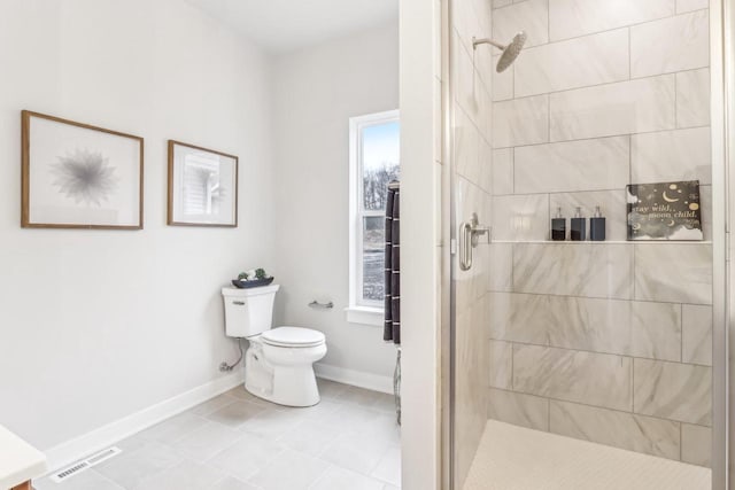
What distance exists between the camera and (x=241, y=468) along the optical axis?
1.83 m

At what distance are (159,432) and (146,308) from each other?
72 centimetres

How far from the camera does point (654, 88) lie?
1540mm

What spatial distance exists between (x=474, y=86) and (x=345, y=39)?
1.70 meters

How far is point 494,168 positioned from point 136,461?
2303 millimetres

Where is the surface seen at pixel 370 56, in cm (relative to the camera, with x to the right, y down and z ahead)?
(2, -139, 278)

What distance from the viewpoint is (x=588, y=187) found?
1.68m

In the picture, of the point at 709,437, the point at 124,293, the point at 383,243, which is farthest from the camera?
the point at 383,243

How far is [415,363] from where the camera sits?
126 centimetres

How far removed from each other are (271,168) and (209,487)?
91.2 inches

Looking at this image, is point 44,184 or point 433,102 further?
point 44,184

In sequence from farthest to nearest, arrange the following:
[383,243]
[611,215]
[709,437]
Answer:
[383,243], [611,215], [709,437]

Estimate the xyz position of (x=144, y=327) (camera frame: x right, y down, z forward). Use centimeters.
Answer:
(-135, 50, 227)

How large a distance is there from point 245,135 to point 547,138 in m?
2.18

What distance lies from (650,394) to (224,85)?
3.10 m

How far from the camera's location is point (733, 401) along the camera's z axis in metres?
1.04

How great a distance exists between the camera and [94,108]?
6.61ft

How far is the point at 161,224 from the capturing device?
2373 mm

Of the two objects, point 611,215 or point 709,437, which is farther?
point 611,215

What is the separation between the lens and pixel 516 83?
181cm

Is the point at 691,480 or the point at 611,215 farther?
the point at 611,215

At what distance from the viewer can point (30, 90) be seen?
1778 millimetres

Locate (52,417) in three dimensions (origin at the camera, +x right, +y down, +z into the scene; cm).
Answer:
(-155, 85, 185)
